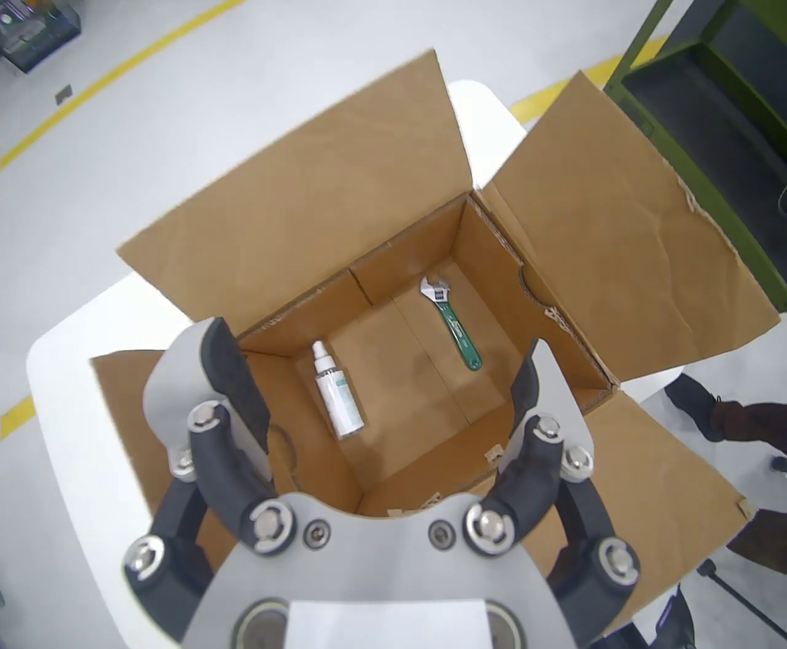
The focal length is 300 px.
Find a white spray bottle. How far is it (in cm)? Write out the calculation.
Pixel: (334, 393)
Opposite edges: (317, 341), (352, 434)
Size in the image = sqrt((352 - 317)^2 + (434 - 341)^2) = 99 px
Actual size ≈ 13.6 cm
Depth = focal length * actual size / size in the image = 300 * 13.6 / 99 = 41.2 cm
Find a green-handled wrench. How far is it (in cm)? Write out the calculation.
Pixel: (452, 322)
Opposite edges: (429, 280), (481, 365)
Size in the image = sqrt((481 - 429)^2 + (365 - 280)^2) = 100 px
Actual size ≈ 14.5 cm
Depth = focal length * actual size / size in the image = 300 * 14.5 / 100 = 43.5 cm
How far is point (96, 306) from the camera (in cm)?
50.2
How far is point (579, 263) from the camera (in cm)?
24.6
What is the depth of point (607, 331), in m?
0.248
